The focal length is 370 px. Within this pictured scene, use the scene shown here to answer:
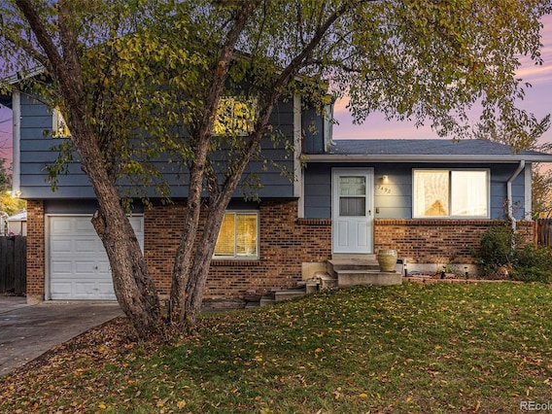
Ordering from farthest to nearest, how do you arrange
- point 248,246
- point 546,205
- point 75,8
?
point 546,205
point 248,246
point 75,8

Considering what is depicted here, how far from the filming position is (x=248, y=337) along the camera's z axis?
5.40 meters

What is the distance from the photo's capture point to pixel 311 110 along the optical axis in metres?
9.32

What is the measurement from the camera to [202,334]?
552 centimetres

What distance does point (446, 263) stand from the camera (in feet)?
30.9

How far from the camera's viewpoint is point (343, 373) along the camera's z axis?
13.8 feet

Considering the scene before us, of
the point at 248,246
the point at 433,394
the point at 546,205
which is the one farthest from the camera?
the point at 546,205

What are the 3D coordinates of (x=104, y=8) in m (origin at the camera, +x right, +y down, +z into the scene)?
(-2.26, -2.62, 4.87)

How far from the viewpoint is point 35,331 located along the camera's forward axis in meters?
6.79

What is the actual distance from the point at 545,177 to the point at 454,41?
1639 centimetres

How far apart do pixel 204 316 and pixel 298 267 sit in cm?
305

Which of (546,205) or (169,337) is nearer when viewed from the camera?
(169,337)

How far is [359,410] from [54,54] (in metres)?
5.45

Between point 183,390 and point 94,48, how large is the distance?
15.7 ft

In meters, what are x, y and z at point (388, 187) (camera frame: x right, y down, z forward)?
(2.91, -0.52, 9.68)

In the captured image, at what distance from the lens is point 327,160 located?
30.5 ft

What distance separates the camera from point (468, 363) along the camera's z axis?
14.3ft

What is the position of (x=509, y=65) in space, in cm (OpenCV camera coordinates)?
(349, -211, 559)

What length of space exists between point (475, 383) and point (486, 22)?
15.4ft

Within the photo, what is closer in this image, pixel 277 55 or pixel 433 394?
pixel 433 394

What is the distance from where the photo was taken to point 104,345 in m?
5.43

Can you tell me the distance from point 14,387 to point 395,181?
862cm

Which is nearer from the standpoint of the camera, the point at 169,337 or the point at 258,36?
the point at 169,337
